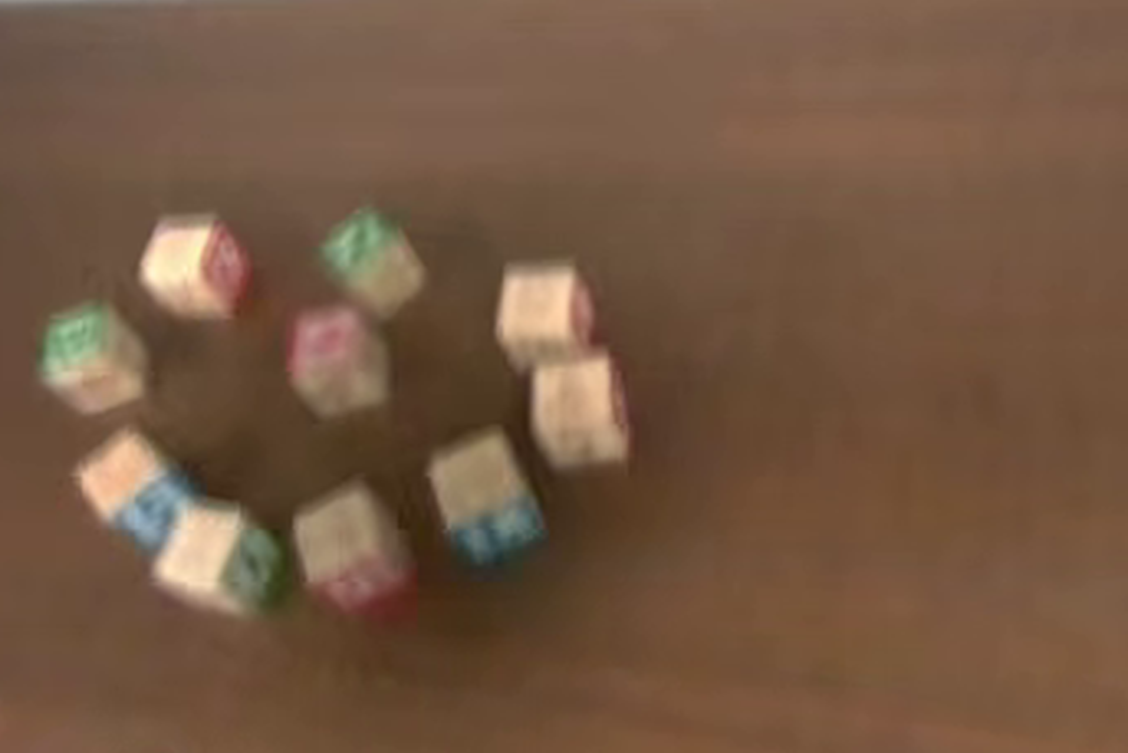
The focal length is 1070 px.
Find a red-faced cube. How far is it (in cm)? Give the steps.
Location: (353, 547)
Edges: (323, 498), (382, 616)
Span in pixels = √((382 − 323)² + (616 − 498)²) = 132 px
Actual span ≈ 5.1 cm
Depth = focal length × actual span ÷ span in pixels = 1070 × 5.1 ÷ 132 = 41.3 cm
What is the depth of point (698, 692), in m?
0.378
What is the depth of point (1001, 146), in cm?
47.8
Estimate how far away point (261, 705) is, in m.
0.405
